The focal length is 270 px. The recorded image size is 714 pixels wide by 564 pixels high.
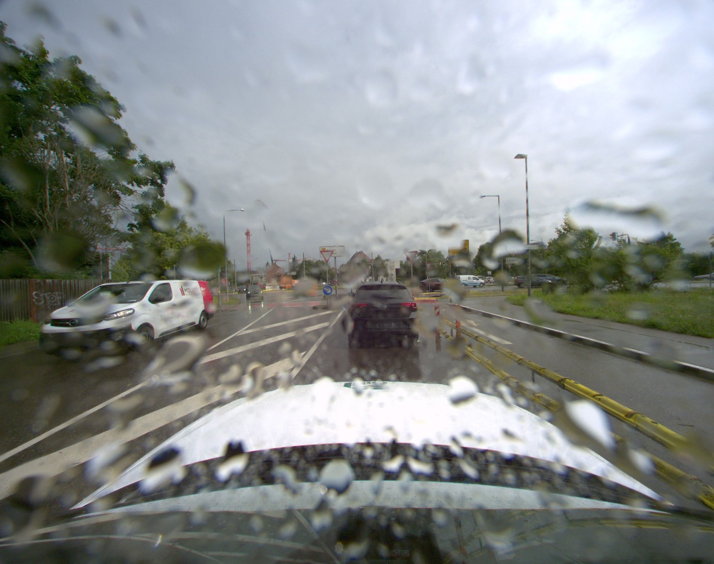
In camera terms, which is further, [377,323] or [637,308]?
[637,308]

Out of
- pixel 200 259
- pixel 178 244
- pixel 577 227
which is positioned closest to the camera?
pixel 577 227

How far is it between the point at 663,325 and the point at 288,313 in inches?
529

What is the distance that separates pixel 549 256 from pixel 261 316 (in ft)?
64.9

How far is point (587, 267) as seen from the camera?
56.9ft

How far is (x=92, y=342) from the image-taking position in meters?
6.67

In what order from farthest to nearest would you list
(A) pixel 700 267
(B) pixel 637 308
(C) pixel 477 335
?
(A) pixel 700 267, (B) pixel 637 308, (C) pixel 477 335

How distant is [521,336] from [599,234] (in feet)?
57.3

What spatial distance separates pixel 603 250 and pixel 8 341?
29.3m

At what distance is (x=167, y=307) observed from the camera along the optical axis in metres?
7.95

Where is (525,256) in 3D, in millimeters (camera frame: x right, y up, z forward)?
(42422, 6168, 69484)

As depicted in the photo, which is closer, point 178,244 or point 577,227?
point 577,227

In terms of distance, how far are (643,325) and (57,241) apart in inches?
832

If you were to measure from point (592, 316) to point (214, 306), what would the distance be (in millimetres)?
13979

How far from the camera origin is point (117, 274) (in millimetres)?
13219

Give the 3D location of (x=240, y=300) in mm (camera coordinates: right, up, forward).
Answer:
(-13282, -2158, 29065)

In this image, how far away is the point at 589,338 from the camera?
6.20 m

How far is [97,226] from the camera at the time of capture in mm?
12403

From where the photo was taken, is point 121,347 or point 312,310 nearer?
point 121,347

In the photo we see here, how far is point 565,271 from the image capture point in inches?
719

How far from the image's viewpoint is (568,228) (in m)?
19.2

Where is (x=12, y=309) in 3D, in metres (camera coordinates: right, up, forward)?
(-11.65, -0.95, 8.91)

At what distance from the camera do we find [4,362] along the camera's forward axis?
6.55m
